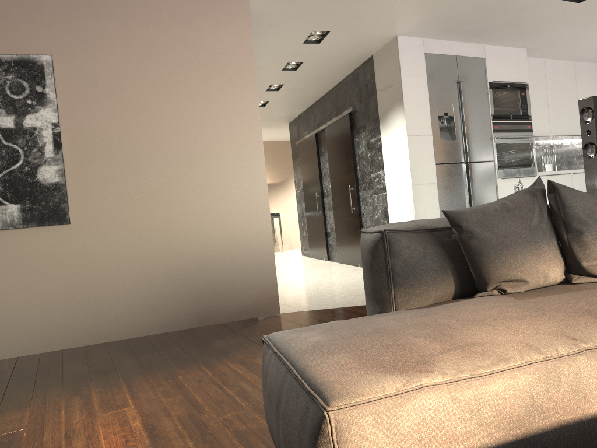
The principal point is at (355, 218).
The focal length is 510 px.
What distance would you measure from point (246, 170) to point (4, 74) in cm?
171

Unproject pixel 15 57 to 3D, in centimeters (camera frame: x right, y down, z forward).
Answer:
(-228, -108, 344)

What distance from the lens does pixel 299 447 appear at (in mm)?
1113

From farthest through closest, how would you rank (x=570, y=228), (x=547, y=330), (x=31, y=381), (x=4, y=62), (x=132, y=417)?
(x=4, y=62)
(x=31, y=381)
(x=132, y=417)
(x=570, y=228)
(x=547, y=330)

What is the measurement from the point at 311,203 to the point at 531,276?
7.02 metres

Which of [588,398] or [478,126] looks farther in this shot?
[478,126]

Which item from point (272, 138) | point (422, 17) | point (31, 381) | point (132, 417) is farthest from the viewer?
point (272, 138)

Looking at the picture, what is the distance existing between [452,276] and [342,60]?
4608 millimetres

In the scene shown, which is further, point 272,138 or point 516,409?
point 272,138

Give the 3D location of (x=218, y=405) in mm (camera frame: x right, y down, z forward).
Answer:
(-572, 781, 2147)

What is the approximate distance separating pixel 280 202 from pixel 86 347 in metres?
8.26

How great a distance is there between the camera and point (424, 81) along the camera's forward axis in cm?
542

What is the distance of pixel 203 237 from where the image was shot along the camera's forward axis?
3872 mm

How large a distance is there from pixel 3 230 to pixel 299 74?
3868mm

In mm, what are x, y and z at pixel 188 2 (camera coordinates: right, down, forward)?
(-1252, -1630, 3867)

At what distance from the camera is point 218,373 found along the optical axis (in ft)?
8.58

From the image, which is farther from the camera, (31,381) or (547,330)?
(31,381)

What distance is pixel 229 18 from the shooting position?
3972mm

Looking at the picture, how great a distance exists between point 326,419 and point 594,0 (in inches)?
200

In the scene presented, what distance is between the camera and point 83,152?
3.60m

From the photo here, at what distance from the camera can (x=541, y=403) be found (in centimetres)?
115

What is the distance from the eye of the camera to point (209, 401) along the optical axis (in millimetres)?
2215

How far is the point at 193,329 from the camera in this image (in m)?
3.77
